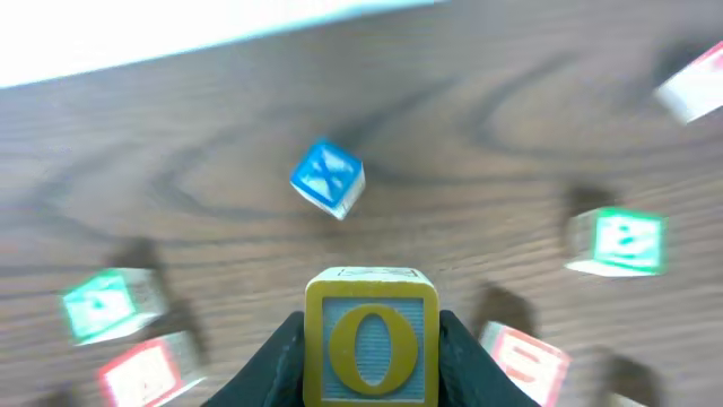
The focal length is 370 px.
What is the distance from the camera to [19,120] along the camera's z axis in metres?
0.252

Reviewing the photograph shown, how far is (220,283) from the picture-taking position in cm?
22.1

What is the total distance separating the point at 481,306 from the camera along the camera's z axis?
0.210 meters

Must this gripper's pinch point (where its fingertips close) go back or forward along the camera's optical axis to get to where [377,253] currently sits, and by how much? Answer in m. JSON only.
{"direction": "forward", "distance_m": 0.125}

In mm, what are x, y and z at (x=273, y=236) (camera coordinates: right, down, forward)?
(-56, 20, 225)

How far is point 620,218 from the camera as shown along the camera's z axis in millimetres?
186

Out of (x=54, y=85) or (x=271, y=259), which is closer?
(x=271, y=259)

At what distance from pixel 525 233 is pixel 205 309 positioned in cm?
19.6

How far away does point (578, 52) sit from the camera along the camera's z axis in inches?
9.49

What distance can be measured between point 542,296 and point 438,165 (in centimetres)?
9.7

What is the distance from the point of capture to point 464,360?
0.219 ft

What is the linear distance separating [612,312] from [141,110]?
322 mm

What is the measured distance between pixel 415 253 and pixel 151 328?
16.3 cm

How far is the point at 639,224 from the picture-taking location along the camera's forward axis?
18.5cm

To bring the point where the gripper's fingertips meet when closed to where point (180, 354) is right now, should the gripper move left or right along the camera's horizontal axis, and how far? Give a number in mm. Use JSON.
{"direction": "left", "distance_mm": 98}

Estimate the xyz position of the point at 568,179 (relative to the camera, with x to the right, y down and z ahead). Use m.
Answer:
(0.125, -0.015, 0.223)

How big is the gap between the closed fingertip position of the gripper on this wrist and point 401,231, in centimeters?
13.0

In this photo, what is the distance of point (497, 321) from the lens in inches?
8.19

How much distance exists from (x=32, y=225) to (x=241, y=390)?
262 mm

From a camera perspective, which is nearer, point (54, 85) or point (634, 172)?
point (634, 172)

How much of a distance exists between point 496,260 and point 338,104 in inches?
5.49

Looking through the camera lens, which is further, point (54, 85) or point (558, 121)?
point (54, 85)

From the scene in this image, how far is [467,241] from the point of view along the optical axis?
219mm

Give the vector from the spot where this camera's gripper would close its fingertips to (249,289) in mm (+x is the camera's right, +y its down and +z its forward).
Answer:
(-68, 18, 124)

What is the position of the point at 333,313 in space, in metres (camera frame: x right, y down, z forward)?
(-0.007, 0.024, 0.081)
